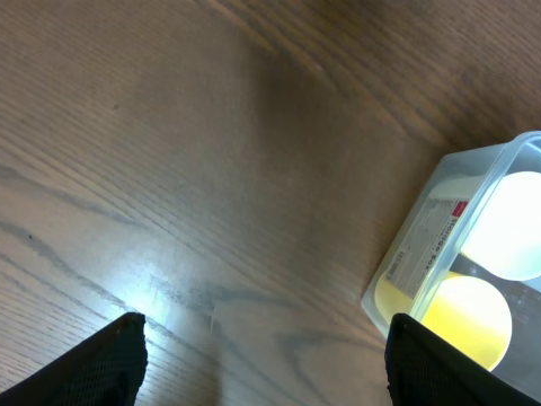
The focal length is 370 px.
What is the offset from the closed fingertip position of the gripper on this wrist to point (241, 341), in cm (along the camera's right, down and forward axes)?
(-2.2, 8.9, 22.9)

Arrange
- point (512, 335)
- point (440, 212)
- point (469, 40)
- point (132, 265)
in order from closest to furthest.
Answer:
point (440, 212), point (132, 265), point (469, 40), point (512, 335)

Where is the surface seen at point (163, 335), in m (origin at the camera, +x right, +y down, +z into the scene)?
(-0.093, 0.115, 0.314)

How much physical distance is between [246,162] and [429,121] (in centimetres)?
16.8

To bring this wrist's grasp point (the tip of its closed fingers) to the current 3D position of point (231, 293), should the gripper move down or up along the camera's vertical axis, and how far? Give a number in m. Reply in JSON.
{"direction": "down", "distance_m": 0.045}

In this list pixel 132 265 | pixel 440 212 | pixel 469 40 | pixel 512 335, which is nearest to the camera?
pixel 440 212

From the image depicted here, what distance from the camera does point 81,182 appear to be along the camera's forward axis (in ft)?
0.965

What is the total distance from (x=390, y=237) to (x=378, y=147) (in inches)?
3.22

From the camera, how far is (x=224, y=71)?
302mm

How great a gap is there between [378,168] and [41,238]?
0.292 metres

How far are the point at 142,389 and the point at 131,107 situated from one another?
0.795 feet

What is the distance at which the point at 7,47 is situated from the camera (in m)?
0.278

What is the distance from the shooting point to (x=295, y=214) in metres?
0.320

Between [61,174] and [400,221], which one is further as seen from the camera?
[400,221]

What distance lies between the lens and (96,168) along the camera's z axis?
29.5 centimetres

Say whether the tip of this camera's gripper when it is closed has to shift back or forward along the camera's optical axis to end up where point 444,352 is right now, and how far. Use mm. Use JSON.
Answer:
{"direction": "back", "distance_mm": 23}

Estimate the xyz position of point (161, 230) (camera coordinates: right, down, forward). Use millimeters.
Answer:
(-92, 23, 306)

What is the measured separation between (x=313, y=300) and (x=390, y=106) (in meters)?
0.184

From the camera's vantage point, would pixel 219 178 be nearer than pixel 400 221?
Yes

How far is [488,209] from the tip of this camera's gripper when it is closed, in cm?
22.0

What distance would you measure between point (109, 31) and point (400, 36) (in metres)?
0.243

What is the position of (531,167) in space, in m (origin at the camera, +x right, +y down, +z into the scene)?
(0.183, -0.025, 0.259)

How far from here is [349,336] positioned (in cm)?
33.7

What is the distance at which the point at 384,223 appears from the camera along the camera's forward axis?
33.2 centimetres

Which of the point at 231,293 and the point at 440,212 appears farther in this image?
the point at 231,293

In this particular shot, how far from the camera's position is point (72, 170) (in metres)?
0.292

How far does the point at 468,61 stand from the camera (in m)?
0.329
